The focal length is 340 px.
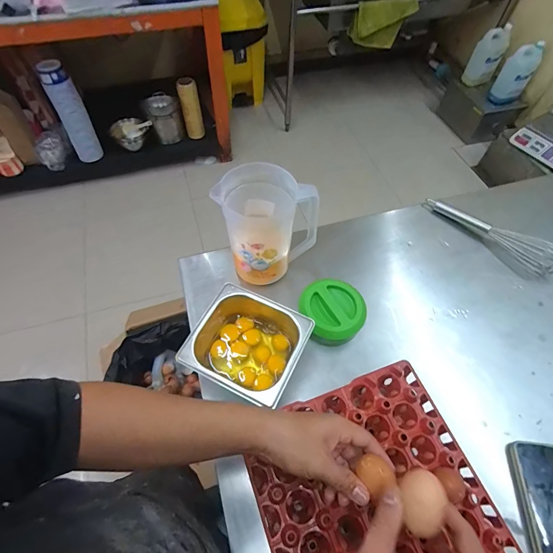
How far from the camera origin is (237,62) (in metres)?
2.15

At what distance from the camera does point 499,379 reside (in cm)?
61.8

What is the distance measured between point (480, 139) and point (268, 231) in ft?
7.54

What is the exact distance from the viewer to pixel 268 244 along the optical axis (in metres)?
0.59

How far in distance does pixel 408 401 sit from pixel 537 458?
0.24 metres

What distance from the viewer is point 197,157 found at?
82.74 inches

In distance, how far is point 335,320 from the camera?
628mm

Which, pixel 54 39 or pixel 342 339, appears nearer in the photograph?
pixel 342 339

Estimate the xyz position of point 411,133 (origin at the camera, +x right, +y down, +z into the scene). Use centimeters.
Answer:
(92.7, -97.9, 232.2)

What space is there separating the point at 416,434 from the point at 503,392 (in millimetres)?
240

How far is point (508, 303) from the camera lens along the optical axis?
0.70m

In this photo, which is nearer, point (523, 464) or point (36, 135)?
point (523, 464)

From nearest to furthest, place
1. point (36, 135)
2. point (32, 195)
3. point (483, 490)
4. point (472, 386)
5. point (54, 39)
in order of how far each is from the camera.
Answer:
point (483, 490) < point (472, 386) < point (54, 39) < point (36, 135) < point (32, 195)

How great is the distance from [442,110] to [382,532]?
2.57 m

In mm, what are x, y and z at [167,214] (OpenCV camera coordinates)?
(-710, -405, 2203)

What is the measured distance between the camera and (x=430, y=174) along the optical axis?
2330mm

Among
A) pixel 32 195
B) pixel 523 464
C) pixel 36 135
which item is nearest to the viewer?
pixel 523 464

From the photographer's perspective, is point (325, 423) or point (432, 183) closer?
point (325, 423)

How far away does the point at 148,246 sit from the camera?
225.9 cm

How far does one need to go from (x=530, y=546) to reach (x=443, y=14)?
2.66 metres

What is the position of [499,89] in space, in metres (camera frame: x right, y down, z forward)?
(1.318, -1.106, 1.999)

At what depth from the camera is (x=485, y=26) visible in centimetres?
212.3

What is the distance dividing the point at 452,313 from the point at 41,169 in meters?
2.10
